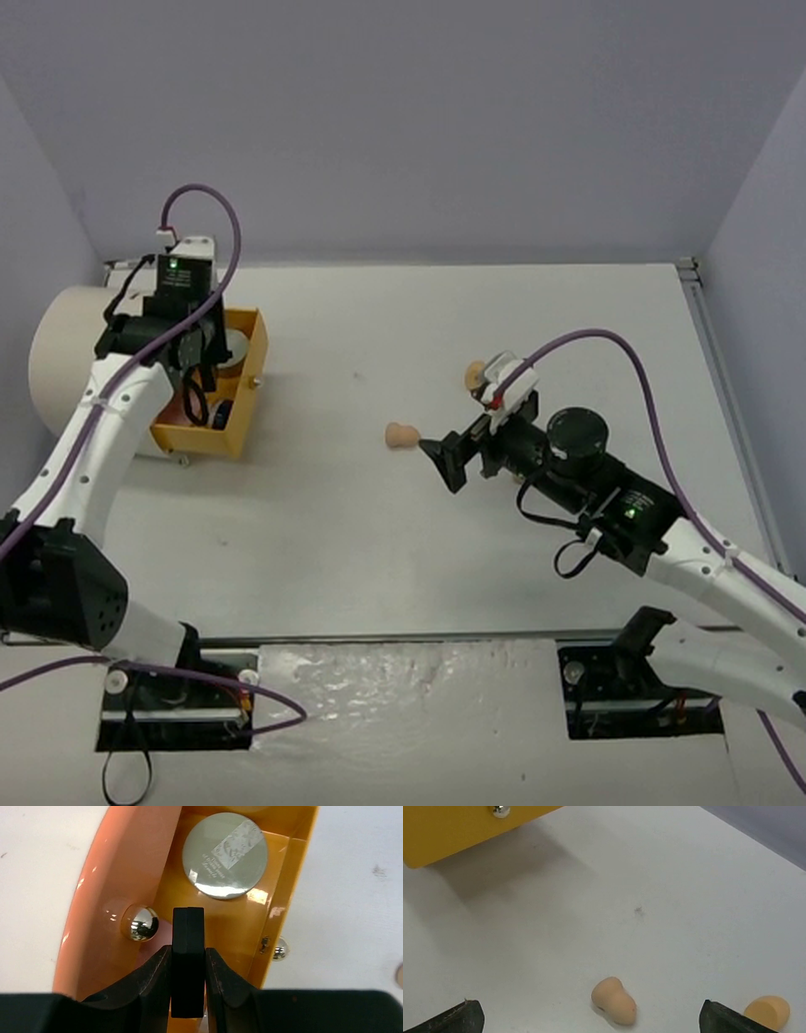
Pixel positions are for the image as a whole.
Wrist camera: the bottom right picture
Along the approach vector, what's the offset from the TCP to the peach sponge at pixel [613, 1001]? Approximately 14.0cm.
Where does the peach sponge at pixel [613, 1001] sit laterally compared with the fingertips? 2.6cm right to line up with the peach sponge at pixel [613, 1001].
